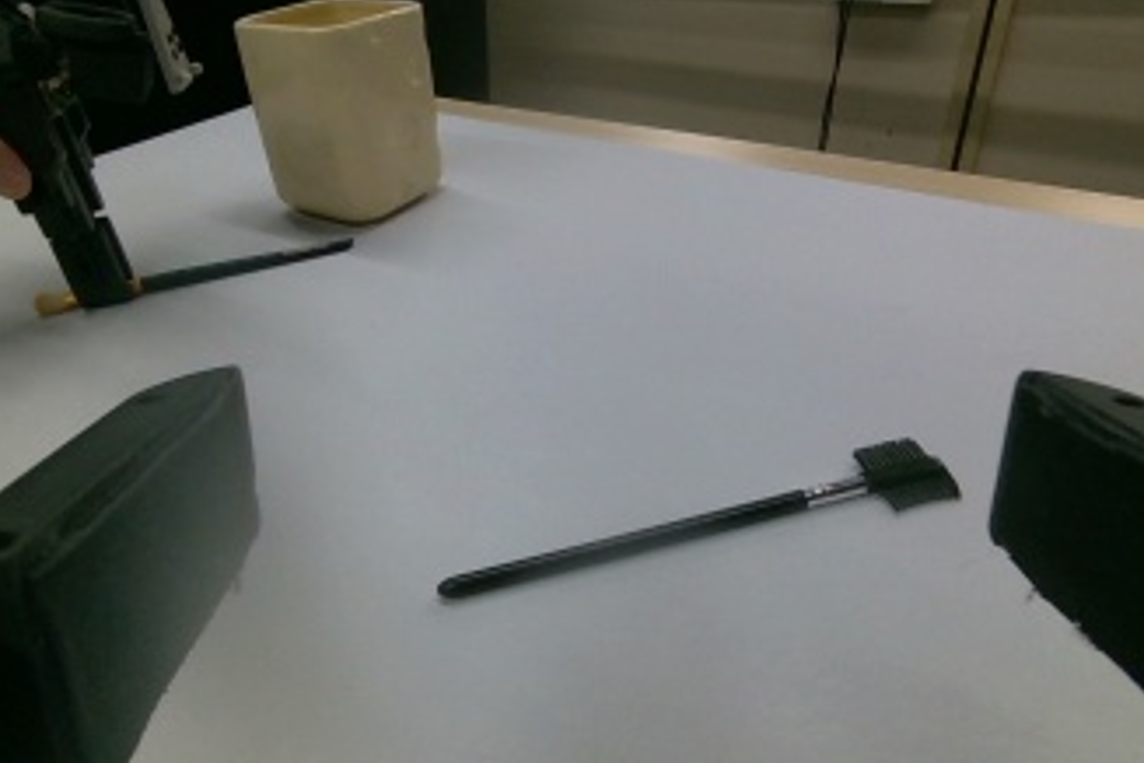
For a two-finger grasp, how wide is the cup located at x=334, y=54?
0.098 m.
